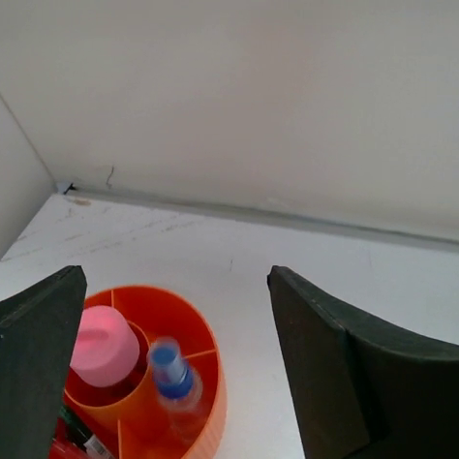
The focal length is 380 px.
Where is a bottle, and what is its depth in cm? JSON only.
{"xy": [176, 379], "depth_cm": 21.4}
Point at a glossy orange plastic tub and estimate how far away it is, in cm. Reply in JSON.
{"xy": [132, 425], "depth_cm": 24.7}
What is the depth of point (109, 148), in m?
0.507
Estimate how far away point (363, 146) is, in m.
0.373
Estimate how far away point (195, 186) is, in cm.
50.3
